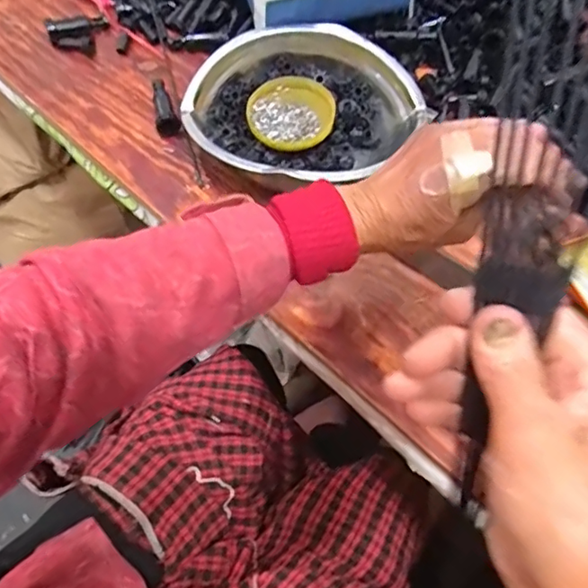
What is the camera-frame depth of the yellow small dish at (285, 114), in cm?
54.7
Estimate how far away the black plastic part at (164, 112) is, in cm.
55.9
